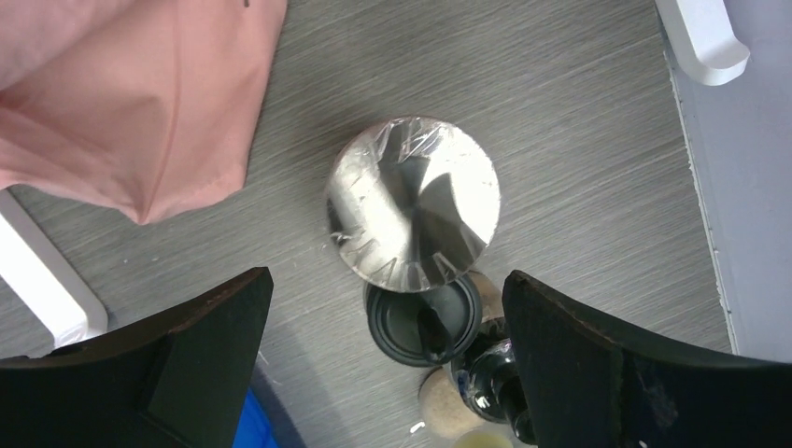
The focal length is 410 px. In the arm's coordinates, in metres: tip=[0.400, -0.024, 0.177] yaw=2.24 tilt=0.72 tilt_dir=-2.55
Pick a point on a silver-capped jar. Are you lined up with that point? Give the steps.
Silver-capped jar: at (412, 215)
Spot straight below the gripper: (381, 270)
Error right in the image ≈ 0.011 m
Error up in the image ≈ 0.022 m
Image right, in the arm's axes = (cos(yaw), sin(yaw)) = (cos(2.24), sin(2.24)) = (-0.620, 0.784)
Image up, in the arm's axes = (-sin(yaw), cos(yaw)) = (-0.784, -0.620)
Move = error right × image right + error up × image up = 0.011 × (-0.620, 0.784) + 0.022 × (-0.784, -0.620) = (-0.024, -0.005) m
New position = tip + move = (0.400, -0.024) + (-0.024, -0.005) = (0.376, -0.029) m
Distance to move = √((-0.024)² + (-0.005)²) = 0.025 m
Lined up (within 0.02 m)? 0.025 ≥ 0.02, so no
